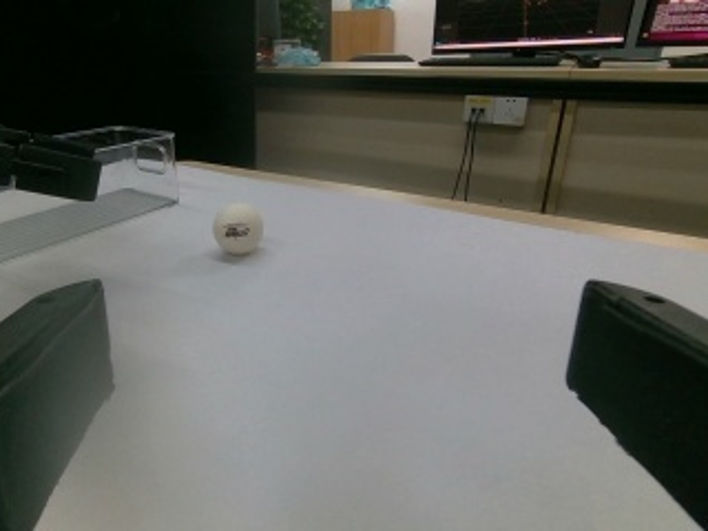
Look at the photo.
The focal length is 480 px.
[request] Test: the white ball @ column 237, row 224 width greater than 0.09 metres?
[reply] No
